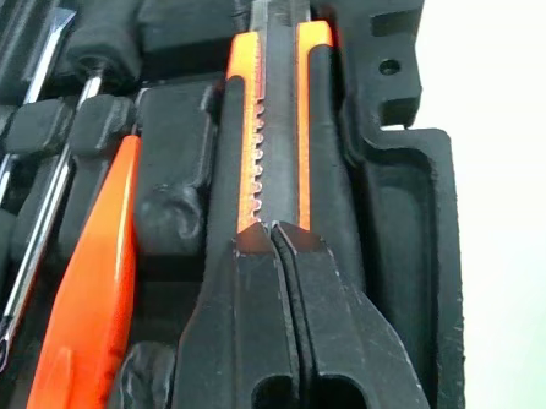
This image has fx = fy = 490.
(1) Is the box cutter @ <278, 121> less than 2 in out from the lens? True or false?
Solution: false
(2) How far does the camera sit from point <132, 3>? Use inches. Digits only.
Solution: 5.1
(3) How far from the camera would you say point <373, 60> is? Use inches. Digits only.
Solution: 4.1
(4) What is the depth value of point <22, 276>? Use inches. Digits only.
Solution: 3.7
